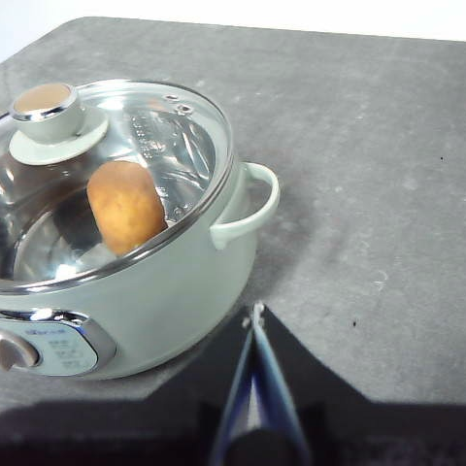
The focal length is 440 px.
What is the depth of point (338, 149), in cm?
53.0
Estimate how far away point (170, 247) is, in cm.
27.6
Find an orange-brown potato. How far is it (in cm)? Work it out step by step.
Pixel: (125, 204)
Edges: (94, 216), (156, 193)
Size in the image = √((156 - 94)² + (216 - 193)²) = 66 px
True size ≈ 5.2 cm
Depth = focal length · true size / size in the image = 440 · 5.2 / 66 = 34.7 cm
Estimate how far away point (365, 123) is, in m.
0.56
